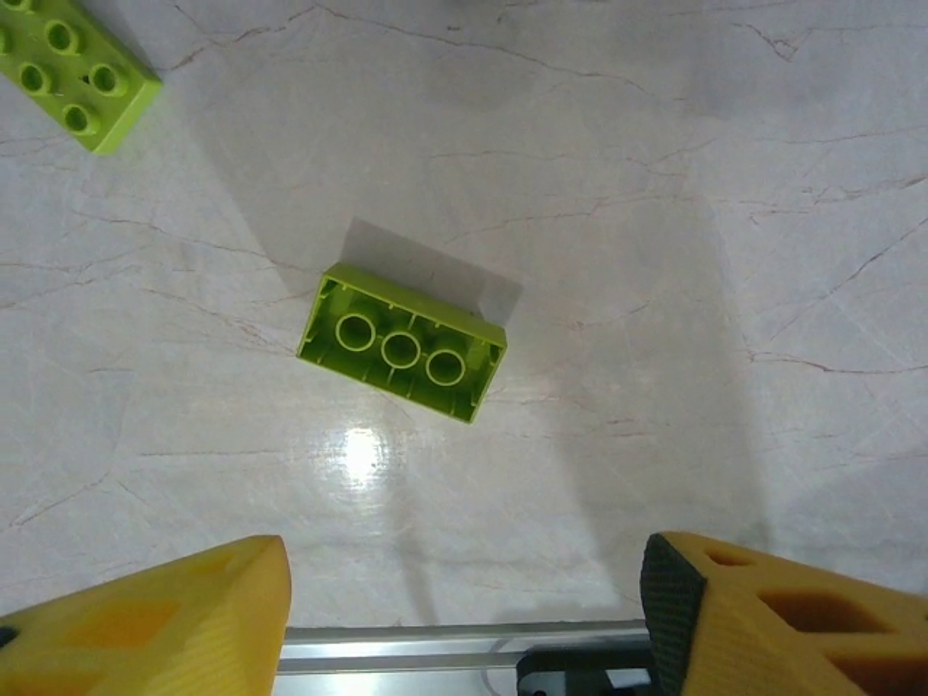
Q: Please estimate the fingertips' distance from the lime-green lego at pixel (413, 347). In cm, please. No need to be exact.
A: 11
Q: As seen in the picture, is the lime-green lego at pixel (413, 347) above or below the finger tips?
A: above
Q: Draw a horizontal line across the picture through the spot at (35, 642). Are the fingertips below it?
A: no
